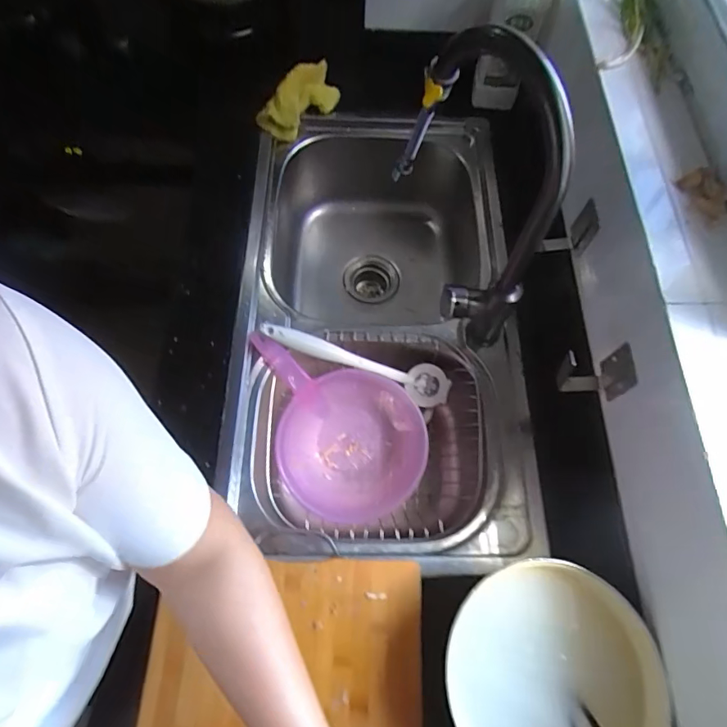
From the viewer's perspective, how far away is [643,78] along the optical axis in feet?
2.066

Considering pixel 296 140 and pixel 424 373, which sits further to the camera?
pixel 296 140

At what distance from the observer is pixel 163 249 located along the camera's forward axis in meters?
1.141

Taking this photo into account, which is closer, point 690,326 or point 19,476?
point 19,476

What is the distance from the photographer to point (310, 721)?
34.9cm

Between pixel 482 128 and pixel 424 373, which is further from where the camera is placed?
pixel 482 128

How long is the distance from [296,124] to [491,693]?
2.842 ft

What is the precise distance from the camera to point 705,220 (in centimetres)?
47.5

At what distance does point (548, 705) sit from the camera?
447 millimetres

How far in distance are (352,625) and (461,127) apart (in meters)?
0.835

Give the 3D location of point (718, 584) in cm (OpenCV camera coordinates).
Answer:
(36.2, 22.5, 47.7)

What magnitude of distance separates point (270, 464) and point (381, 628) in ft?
0.847

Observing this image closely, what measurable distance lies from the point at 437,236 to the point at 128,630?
83.8 cm

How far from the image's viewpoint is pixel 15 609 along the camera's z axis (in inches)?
9.46

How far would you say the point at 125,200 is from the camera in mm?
1084

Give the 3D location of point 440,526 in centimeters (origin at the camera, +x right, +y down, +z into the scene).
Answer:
(10.5, 22.4, 64.3)

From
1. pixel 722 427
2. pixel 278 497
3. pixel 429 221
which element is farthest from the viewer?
pixel 429 221

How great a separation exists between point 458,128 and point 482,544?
0.735 meters

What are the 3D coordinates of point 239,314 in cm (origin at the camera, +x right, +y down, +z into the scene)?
(-17.8, -7.0, 67.1)

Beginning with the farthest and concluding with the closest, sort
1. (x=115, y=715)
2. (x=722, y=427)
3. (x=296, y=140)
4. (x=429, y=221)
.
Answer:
(x=429, y=221)
(x=296, y=140)
(x=115, y=715)
(x=722, y=427)

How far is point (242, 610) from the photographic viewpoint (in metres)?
0.357

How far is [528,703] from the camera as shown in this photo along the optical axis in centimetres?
44.5

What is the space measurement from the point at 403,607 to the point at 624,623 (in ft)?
0.717
